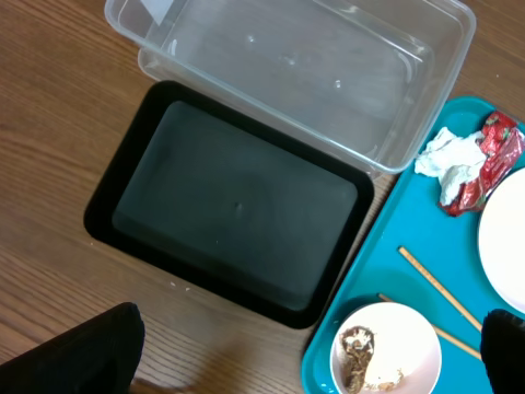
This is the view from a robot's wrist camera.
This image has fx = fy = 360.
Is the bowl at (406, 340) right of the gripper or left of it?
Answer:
right
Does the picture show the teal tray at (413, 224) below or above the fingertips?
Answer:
above
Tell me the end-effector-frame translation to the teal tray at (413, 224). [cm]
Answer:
right by 12.1 cm, down by 14.7 cm and forward by 30.3 cm
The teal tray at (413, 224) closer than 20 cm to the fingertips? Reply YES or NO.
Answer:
NO
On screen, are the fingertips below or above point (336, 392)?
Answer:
above
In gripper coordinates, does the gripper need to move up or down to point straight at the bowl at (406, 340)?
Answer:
down
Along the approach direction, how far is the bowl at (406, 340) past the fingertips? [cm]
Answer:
roughly 21.8 cm
